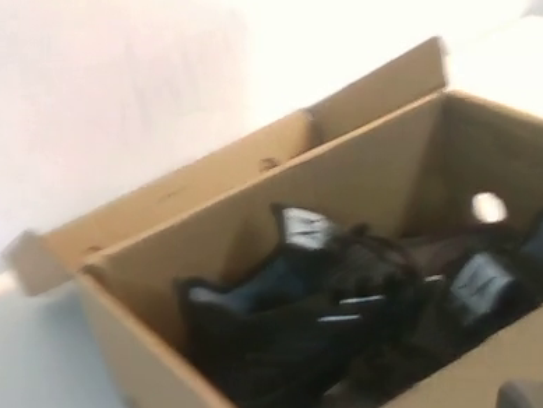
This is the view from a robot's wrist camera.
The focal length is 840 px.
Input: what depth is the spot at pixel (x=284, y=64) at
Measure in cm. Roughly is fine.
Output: I'd say 87 centimeters.
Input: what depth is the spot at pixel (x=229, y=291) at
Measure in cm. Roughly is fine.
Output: I'd say 54 centimeters.
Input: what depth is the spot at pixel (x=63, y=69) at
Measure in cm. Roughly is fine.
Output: I'd say 73 centimeters.
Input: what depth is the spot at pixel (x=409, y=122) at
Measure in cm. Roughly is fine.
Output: I'd say 63 centimeters.
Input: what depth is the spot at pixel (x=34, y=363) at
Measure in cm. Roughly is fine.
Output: I'd say 64 centimeters.
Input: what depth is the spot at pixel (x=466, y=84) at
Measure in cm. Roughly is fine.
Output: I'd say 94 centimeters.
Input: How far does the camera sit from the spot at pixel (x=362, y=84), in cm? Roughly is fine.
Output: About 73 centimeters from the camera.
